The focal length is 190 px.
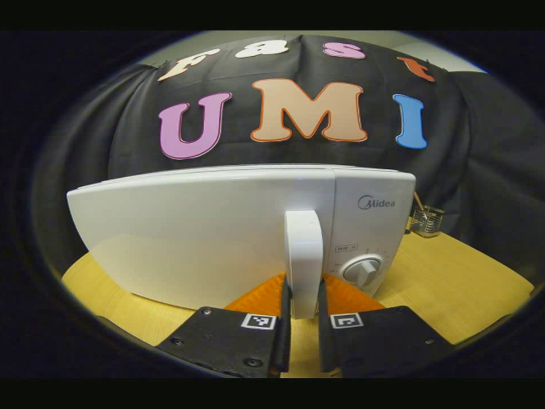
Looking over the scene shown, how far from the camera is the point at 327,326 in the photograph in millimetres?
60

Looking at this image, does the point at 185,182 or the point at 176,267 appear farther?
the point at 176,267

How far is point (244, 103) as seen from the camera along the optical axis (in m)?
0.468

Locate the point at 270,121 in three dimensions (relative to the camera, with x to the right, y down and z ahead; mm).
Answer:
(-14, -273, 481)

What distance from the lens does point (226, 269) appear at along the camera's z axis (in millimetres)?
135

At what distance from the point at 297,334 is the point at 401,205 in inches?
7.30

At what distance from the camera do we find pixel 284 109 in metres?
0.466

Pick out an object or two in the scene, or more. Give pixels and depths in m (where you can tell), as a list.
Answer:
- microwave oven (211, 227): 0.122 m
- small clear glass (426, 220)
- wooden desk (449, 284)

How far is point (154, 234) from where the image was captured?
0.427ft

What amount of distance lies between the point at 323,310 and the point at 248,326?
4.0 cm

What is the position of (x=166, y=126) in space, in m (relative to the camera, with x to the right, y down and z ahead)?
(-0.386, -0.304, 0.507)

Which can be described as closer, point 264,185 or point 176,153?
point 264,185

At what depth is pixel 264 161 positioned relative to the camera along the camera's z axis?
1.734 ft

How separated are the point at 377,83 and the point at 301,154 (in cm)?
39.9

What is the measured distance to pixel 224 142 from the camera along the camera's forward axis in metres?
0.514

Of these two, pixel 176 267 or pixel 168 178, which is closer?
pixel 168 178

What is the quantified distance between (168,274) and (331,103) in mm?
588

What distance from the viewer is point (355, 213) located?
0.115 metres
